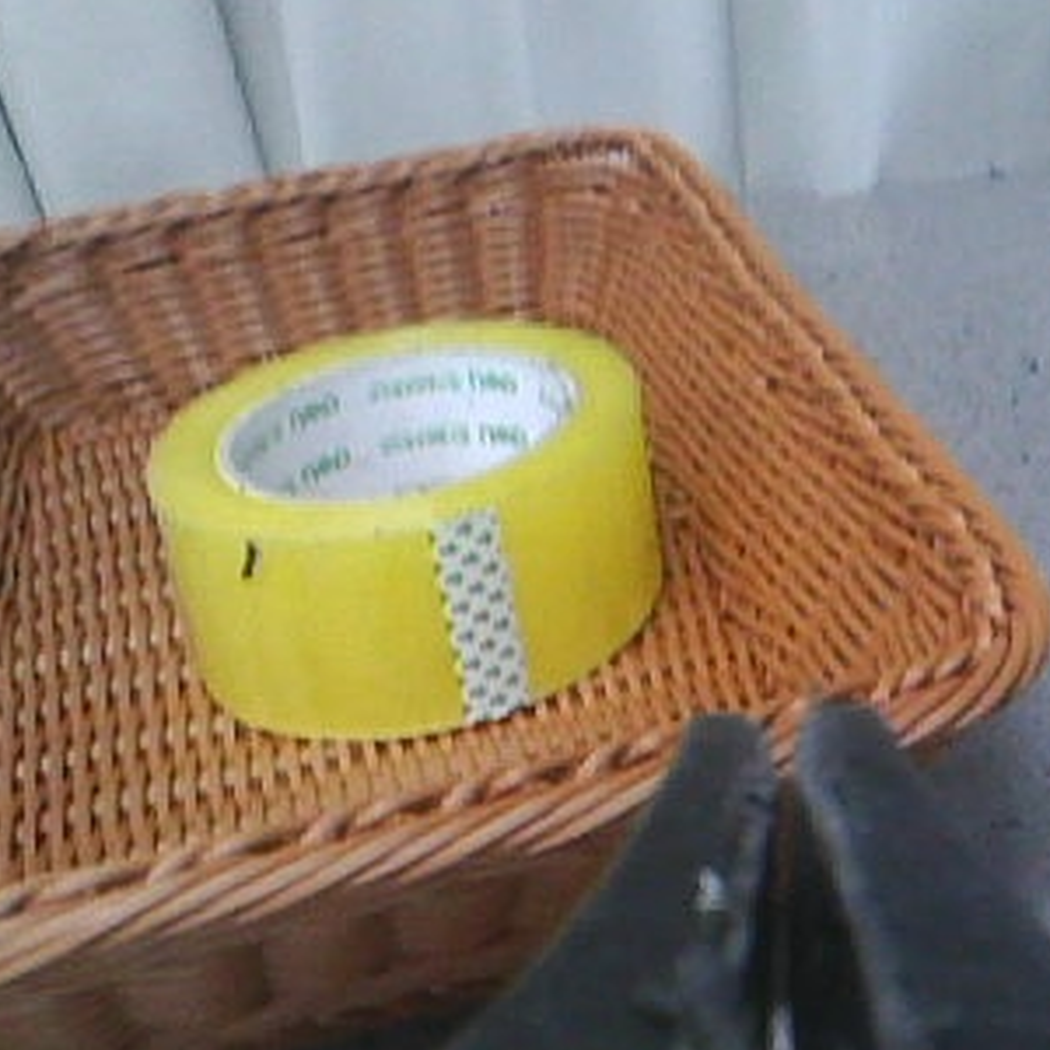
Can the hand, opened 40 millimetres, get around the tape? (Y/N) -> N.
